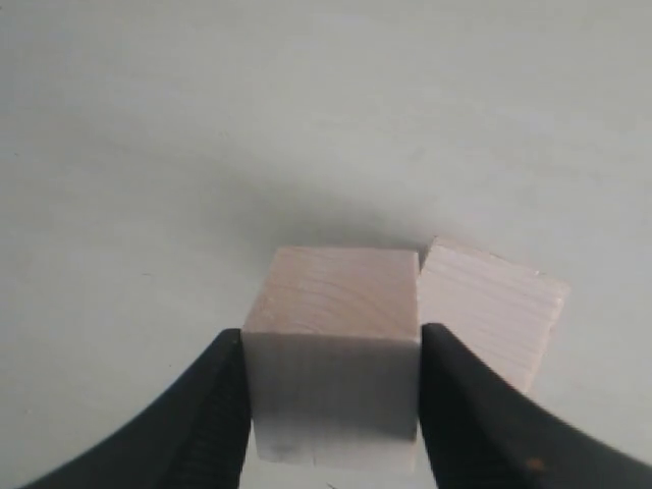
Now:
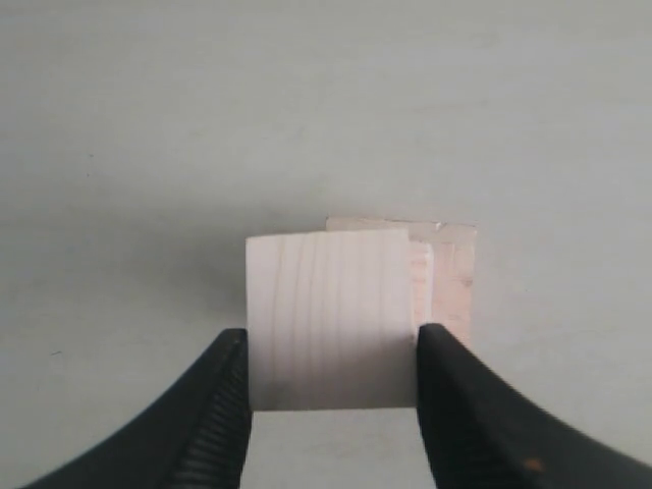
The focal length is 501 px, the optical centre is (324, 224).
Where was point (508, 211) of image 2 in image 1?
[591, 279]
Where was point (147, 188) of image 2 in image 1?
[268, 161]
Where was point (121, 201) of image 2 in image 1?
[243, 165]
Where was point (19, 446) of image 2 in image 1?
[91, 346]
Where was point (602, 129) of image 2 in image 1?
out of view
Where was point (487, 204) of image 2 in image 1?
[573, 267]
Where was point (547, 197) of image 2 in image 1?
[631, 277]
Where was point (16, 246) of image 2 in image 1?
[141, 175]
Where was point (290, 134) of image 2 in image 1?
[410, 152]
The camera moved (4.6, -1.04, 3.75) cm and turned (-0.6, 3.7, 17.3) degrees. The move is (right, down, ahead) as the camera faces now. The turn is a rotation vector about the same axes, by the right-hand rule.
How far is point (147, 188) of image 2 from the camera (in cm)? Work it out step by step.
In image 1: (268, 161)
Lens distortion: small
Without the rotation = (268, 161) rotated by (0.6, -3.7, -17.3) degrees = (218, 180)
Shift in x = 218 - 147 = 71 px
Pixels from centre = 218 - 324 = -106 px
Depth = (focal length × move right - pixels from centre × move ahead) / shift = (501 × 4.6 - (-106) × 3.75) / 71 = (2304.6 - (-397.5)) / 71 = 2702.1 / 71 = 38.1 cm
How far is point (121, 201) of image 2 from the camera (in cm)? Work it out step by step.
In image 1: (243, 165)
Lens distortion: small
Without the rotation = (243, 165) rotated by (0.6, -3.7, -17.3) degrees = (195, 191)
Shift in x = 195 - 121 = 74 px
Pixels from centre = 195 - 324 = -129 px
Depth = (focal length × move right - pixels from centre × move ahead) / shift = (501 × 4.6 - (-129) × 3.75) / 74 = (2304.6 - (-483.75)) / 74 = 2788.35 / 74 = 37.7 cm
